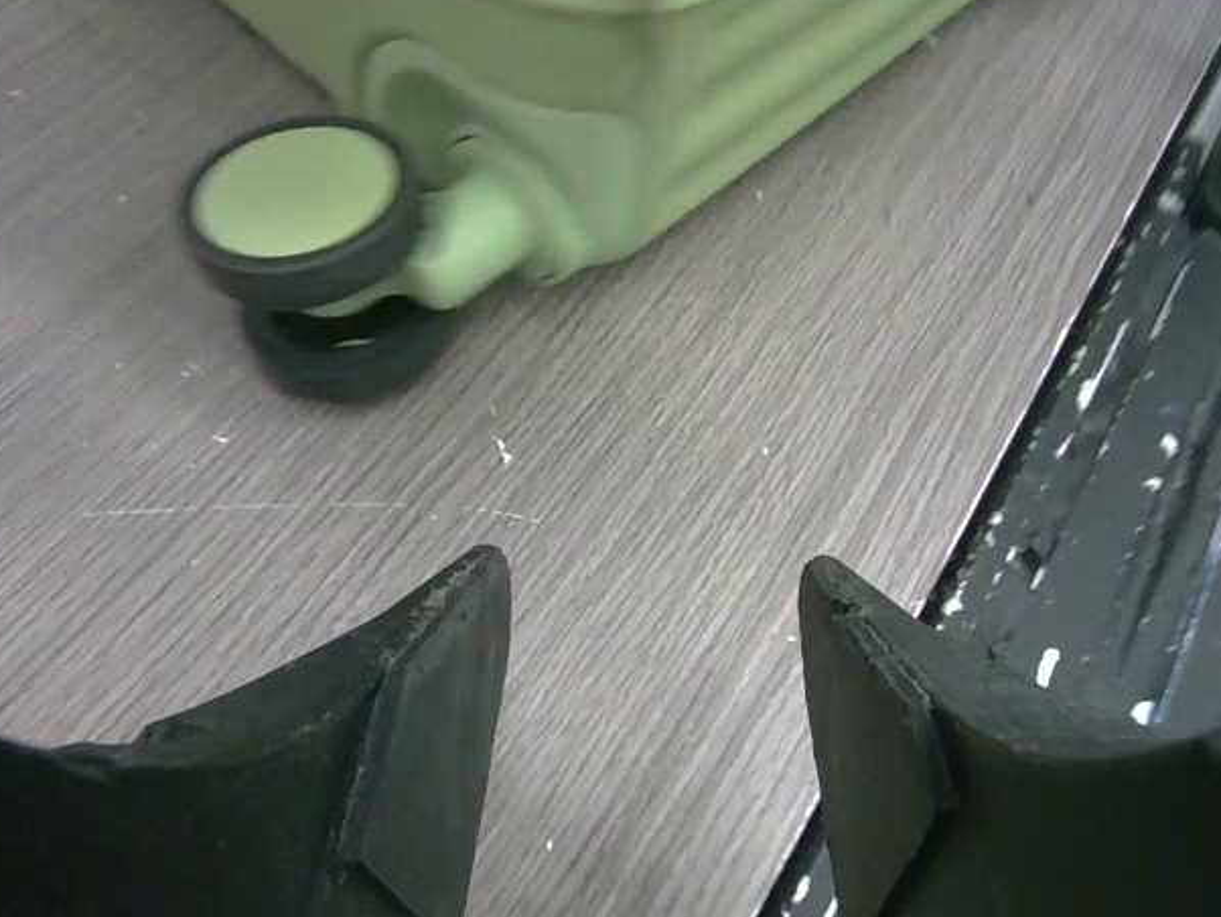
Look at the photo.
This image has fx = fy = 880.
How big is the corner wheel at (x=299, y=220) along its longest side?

Roughly 7.0 cm at its longest.

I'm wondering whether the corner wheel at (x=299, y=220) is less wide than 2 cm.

No.

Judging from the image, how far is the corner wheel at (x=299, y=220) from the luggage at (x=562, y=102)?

Around 6.5 cm.

